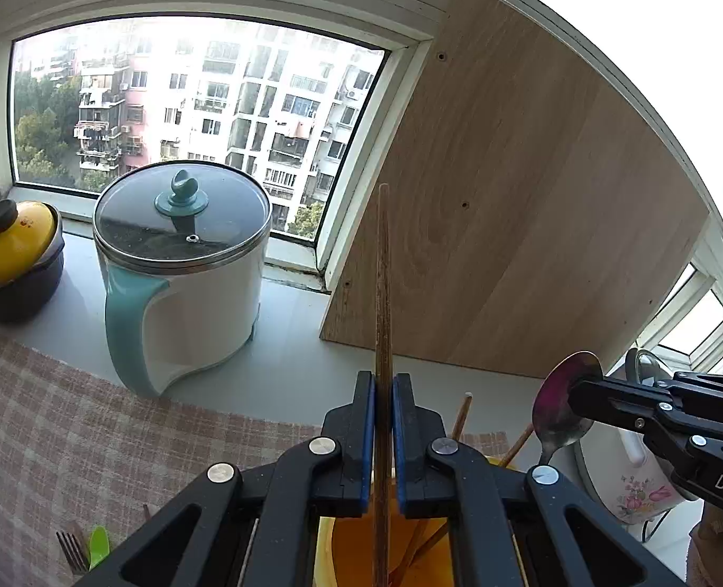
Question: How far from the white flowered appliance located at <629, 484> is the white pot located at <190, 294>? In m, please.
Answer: Roughly 0.521 meters.

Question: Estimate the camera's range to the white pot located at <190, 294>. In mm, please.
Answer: Roughly 218 millimeters.

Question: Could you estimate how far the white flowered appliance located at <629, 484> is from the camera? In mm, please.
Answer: Roughly 250 millimeters.

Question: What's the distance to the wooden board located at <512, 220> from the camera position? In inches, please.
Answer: Roughly 12.2 inches.

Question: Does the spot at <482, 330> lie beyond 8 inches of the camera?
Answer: Yep.

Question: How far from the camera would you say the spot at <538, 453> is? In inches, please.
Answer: Roughly 14.2 inches.

